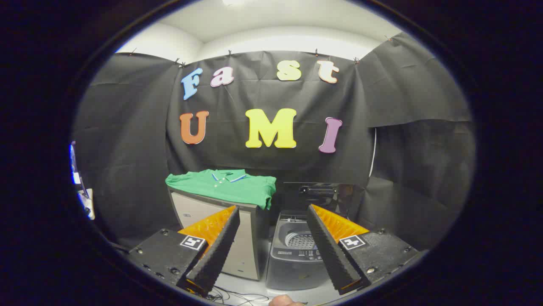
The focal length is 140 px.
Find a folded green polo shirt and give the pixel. x=225, y=186
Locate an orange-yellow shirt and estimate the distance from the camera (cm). There isn't an orange-yellow shirt in this view.
